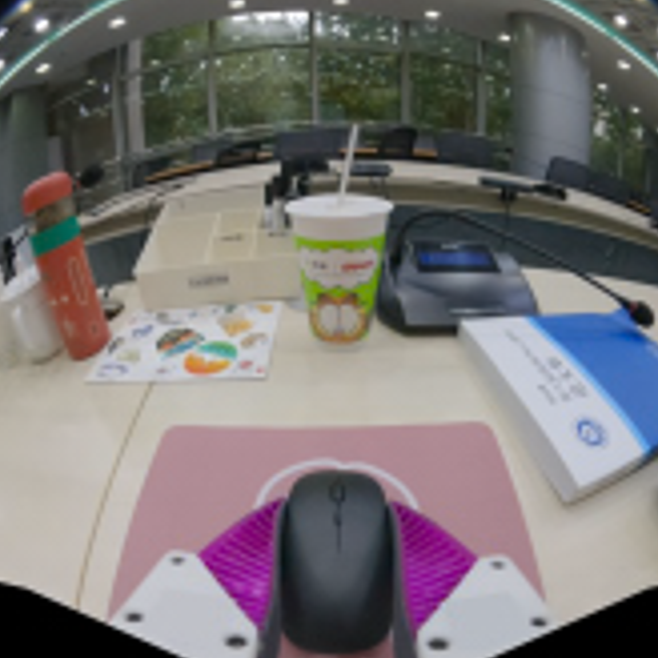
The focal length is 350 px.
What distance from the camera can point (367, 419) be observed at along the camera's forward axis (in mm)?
262

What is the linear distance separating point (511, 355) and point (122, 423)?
35.3 centimetres

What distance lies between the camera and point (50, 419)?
26.0 centimetres

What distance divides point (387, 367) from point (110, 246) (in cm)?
181.5

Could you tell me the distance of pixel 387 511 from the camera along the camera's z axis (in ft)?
0.418

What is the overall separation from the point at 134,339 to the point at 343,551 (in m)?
0.362

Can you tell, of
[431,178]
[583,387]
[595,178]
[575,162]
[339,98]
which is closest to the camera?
[583,387]

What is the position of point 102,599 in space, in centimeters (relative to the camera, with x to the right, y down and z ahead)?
(-14.4, 15.9, 12.8)

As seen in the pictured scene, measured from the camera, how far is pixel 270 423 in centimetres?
26.1

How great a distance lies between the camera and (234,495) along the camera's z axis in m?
0.205

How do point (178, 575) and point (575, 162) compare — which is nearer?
point (178, 575)

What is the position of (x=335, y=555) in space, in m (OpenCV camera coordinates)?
(0.002, 0.082, 0.109)

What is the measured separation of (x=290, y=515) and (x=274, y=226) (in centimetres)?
38.2

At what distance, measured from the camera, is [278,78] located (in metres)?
3.917

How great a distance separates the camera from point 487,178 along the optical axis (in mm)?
1392

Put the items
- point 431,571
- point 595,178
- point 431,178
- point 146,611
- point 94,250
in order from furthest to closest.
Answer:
point 595,178 > point 94,250 > point 431,178 > point 431,571 > point 146,611

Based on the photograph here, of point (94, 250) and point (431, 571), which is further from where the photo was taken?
point (94, 250)

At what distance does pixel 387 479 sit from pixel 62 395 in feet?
1.113

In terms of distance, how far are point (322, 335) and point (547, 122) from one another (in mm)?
4030

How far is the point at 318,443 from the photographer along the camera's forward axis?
241 mm

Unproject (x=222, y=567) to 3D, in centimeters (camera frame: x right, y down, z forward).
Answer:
(-3.4, 7.2, 8.6)

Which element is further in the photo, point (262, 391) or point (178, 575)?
point (262, 391)

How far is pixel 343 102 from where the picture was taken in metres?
4.236
